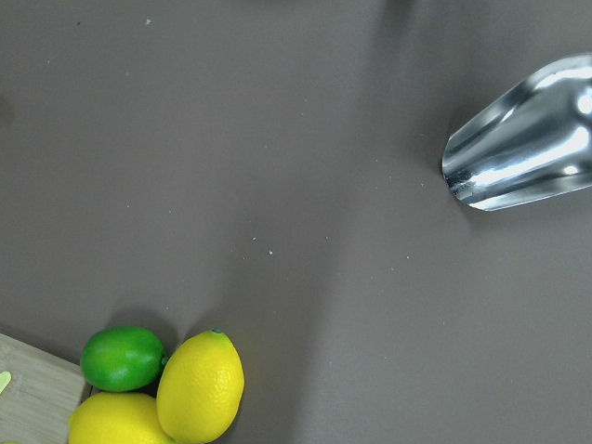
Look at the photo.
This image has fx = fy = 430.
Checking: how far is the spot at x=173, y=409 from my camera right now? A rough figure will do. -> Approximately 33 cm.
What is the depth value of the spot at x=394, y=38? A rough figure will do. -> Approximately 38 cm.
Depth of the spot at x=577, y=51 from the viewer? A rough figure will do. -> Approximately 36 cm.
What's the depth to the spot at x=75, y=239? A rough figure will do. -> Approximately 41 cm.
